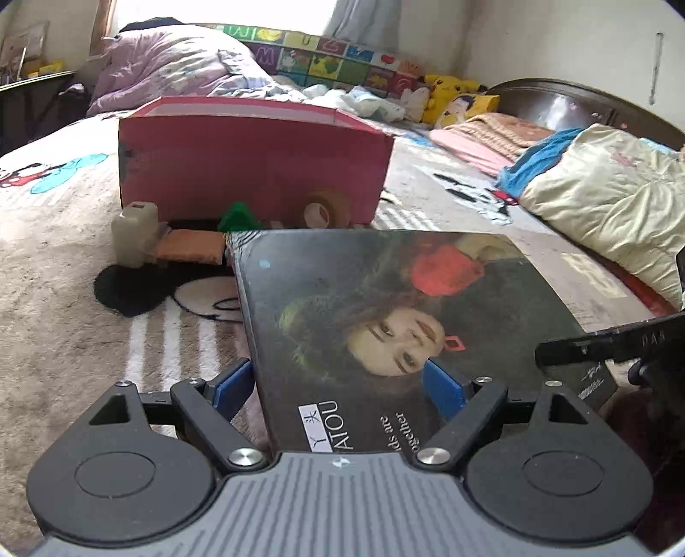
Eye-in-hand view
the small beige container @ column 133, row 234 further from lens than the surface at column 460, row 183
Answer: No
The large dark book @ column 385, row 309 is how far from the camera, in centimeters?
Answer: 18.0cm
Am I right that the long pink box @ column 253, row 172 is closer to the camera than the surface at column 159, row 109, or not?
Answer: Yes
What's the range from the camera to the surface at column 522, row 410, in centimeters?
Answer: 8.5cm
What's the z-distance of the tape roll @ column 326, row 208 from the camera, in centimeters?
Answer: 28.8cm
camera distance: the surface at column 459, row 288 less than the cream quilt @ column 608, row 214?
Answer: Yes
